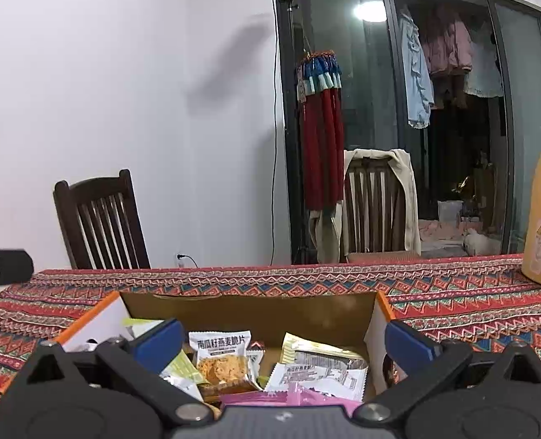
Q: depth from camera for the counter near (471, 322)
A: Close to 0.33 metres.
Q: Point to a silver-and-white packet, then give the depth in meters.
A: (319, 374), 0.22 metres
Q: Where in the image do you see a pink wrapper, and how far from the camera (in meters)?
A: (291, 396), 0.17 metres
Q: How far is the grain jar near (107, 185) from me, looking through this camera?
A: I can't answer that: there isn't a grain jar in the photo.
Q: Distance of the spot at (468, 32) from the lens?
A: Around 1.96 metres.
